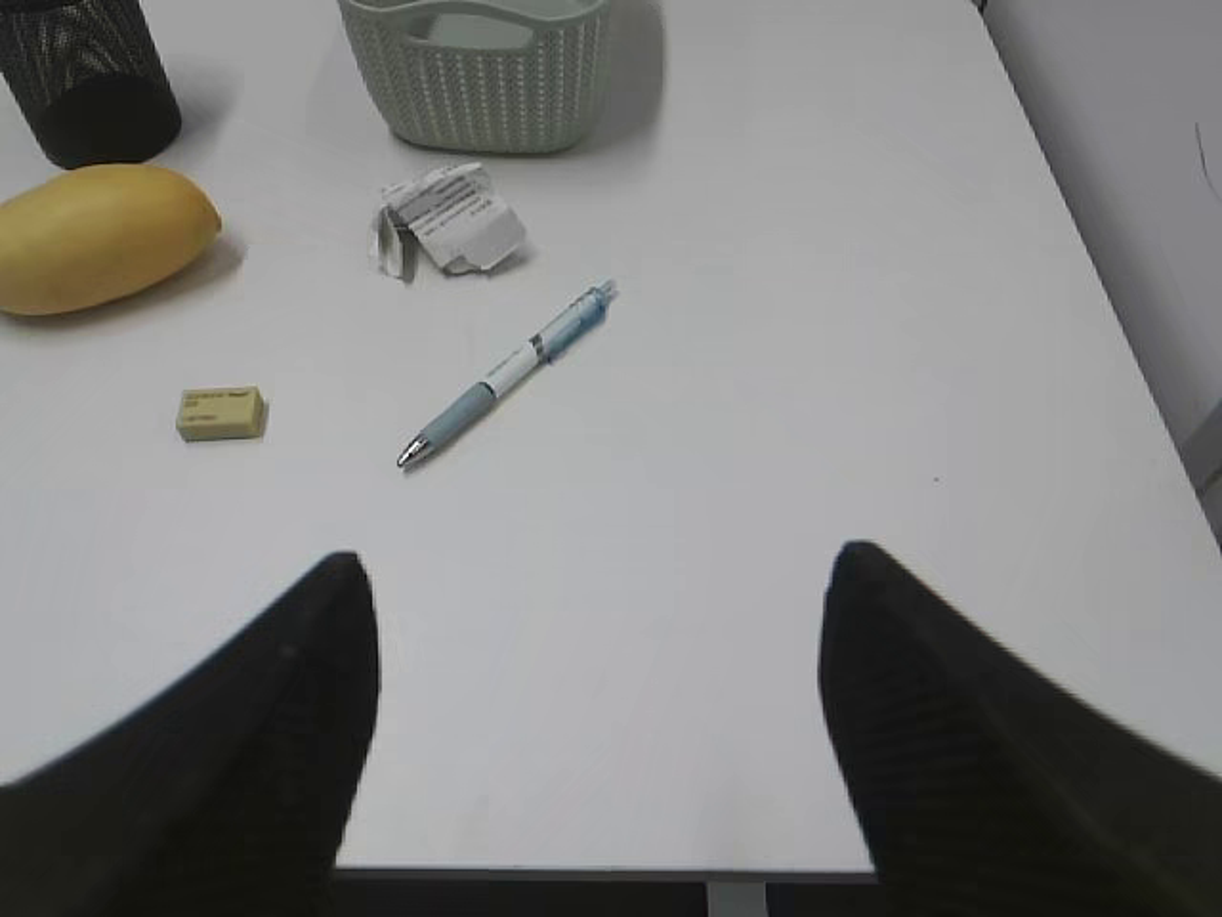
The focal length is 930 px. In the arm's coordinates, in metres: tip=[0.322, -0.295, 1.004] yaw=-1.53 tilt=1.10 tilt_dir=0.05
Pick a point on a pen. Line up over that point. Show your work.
Pen: pixel (506, 369)
Where the gripper would land: below the image
Error right in the image ≈ -0.041 m
Error up in the image ≈ 0.231 m
Image right, in the arm's axes = (cos(yaw), sin(yaw)) = (cos(-1.53), sin(-1.53)) = (0.041, -0.999)
Image up, in the arm's axes = (-sin(yaw), cos(yaw)) = (0.999, 0.041)
Move = error right * image right + error up * image up = -0.041 * (0.041, -0.999) + 0.231 * (0.999, 0.041) = (0.229, 0.050) m
New position = tip + move = (0.322, -0.295) + (0.229, 0.050) = (0.551, -0.245) m
Distance to move = sqrt(0.229^2 + 0.050^2) = 0.234 m
Lined up before moving (within 0.02 m)? 0.234 >= 0.02, so no
